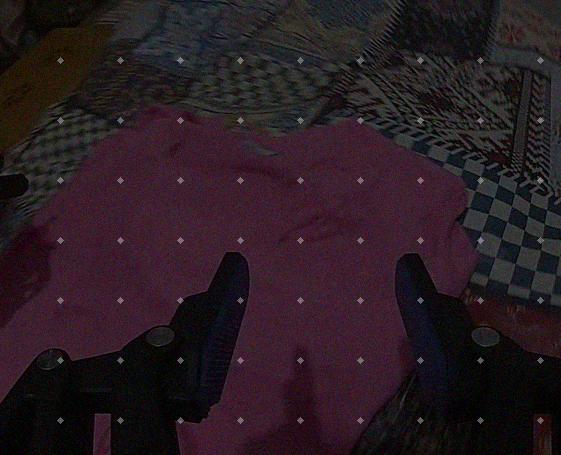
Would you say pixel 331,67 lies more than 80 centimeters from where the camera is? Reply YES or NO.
NO
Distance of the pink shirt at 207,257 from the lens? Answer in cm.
24 centimeters
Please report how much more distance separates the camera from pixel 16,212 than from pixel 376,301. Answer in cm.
16 centimeters
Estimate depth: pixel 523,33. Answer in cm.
39 centimeters
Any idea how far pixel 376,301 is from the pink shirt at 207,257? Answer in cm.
11 centimeters
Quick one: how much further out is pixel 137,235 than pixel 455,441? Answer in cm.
10 centimeters
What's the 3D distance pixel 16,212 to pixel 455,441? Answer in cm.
47 centimeters
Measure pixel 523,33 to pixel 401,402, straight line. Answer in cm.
49 centimeters
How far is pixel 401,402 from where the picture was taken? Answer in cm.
19 centimeters
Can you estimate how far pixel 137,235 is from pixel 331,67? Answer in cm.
29 centimeters
